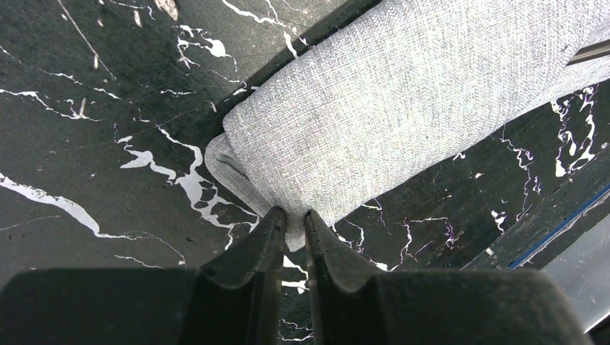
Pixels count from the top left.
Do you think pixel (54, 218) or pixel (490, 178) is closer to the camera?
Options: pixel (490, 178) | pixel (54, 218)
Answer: pixel (54, 218)
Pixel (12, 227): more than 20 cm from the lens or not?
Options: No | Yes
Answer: No
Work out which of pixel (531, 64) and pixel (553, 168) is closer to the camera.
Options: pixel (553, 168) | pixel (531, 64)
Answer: pixel (531, 64)
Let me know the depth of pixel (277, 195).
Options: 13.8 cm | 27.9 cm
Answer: 13.8 cm
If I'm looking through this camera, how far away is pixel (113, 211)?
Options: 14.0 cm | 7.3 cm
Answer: 14.0 cm
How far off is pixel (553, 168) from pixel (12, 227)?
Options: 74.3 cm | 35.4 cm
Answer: 35.4 cm
